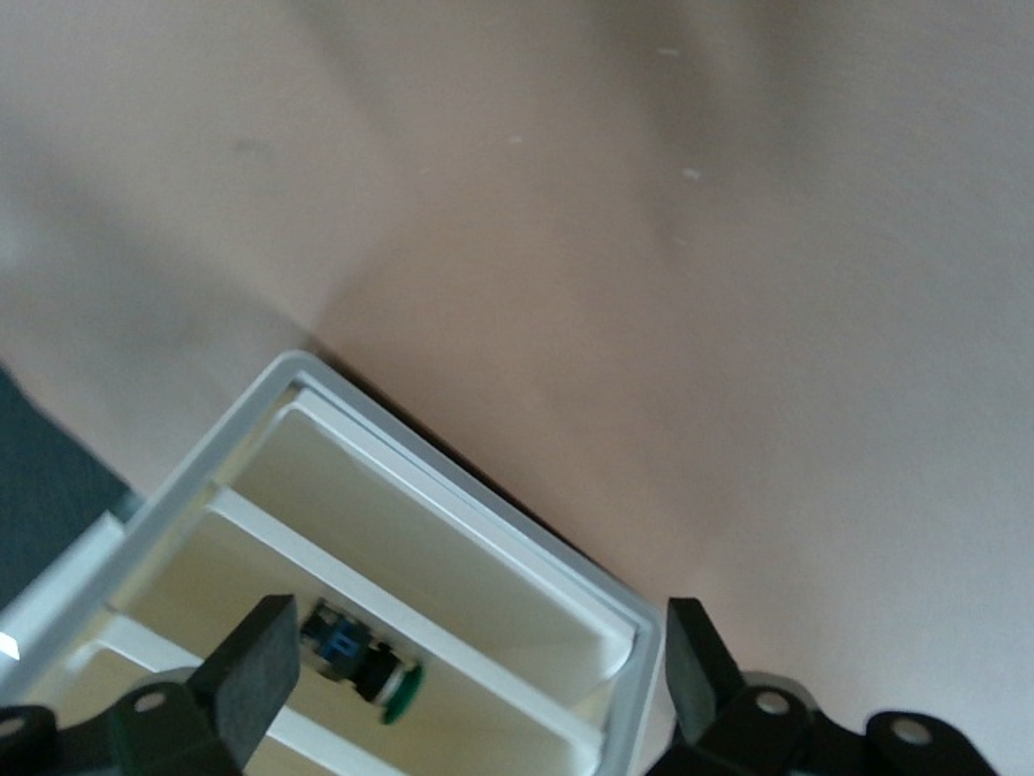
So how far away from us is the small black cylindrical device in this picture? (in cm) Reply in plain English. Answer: 35.4 centimetres from the camera.
